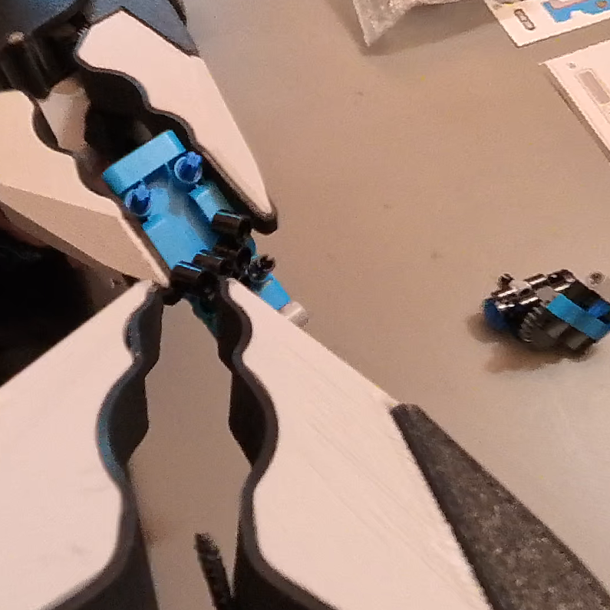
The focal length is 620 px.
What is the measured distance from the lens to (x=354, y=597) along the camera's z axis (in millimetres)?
67

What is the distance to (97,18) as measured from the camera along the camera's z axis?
0.204 meters

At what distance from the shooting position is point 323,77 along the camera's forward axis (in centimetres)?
41.1

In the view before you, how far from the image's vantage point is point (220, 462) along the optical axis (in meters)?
0.290

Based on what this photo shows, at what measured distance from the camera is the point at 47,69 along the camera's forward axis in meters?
0.205

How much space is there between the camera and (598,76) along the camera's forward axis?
1.267ft

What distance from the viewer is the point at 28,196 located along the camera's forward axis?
0.524 feet

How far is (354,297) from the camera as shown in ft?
1.082

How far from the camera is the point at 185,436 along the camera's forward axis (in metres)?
0.297
